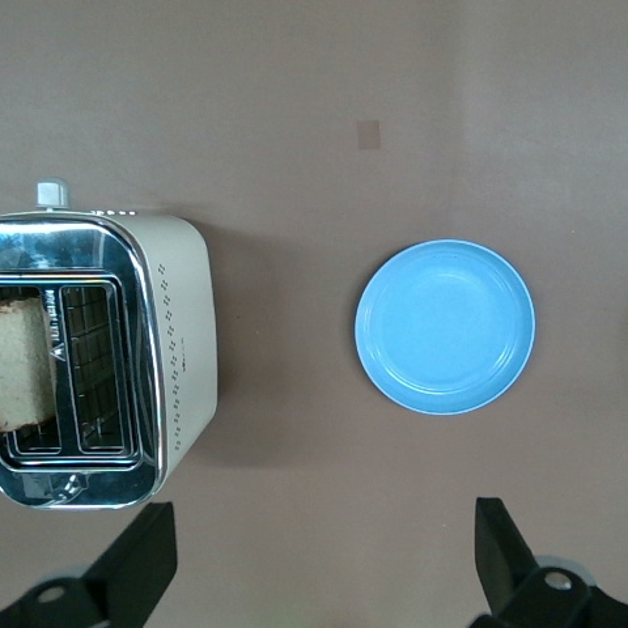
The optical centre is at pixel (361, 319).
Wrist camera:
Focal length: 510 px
Measured from the camera, what are the coordinates of the bread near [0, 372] along x right, y down, z forward? Please use cm.

(-27.1, 3.9, 37.7)

Describe the toaster's position with the gripper's fingertips as the reference point: three values x, y, z in cm, camera axes x right, y down, z forward.

(-17.6, -9.2, 22.4)

